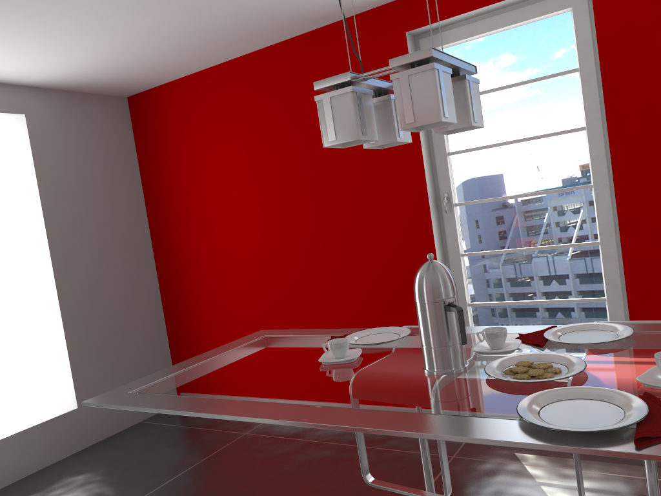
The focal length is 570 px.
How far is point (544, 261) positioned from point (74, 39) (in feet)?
9.67

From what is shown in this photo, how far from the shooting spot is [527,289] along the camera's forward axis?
10.9ft

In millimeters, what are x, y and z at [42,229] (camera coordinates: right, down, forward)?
(-2037, -130, 4045)

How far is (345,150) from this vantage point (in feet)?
12.1

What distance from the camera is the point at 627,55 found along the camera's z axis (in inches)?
110

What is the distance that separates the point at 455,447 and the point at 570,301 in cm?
105

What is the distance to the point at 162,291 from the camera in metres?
4.80

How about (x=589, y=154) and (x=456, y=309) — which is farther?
(x=589, y=154)

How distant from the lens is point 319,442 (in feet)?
11.8

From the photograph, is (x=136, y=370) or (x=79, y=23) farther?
(x=136, y=370)

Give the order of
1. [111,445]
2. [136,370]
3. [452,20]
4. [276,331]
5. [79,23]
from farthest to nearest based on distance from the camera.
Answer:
[136,370] → [111,445] → [452,20] → [79,23] → [276,331]

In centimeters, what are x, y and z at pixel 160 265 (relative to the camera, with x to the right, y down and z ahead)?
(-142, 14, 477)

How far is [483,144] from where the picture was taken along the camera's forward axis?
3.35m

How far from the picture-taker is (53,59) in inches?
139

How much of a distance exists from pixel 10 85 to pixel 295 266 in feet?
7.56

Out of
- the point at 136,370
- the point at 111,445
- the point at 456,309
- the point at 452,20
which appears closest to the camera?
the point at 456,309

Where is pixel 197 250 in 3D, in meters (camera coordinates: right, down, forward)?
(-1.05, 0.02, 4.52)

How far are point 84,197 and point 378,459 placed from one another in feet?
9.35

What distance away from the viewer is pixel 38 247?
4.10 metres

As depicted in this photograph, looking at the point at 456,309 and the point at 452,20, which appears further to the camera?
the point at 452,20

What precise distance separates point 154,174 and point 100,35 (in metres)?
1.54

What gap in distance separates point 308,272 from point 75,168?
193 centimetres

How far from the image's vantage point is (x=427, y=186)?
135 inches
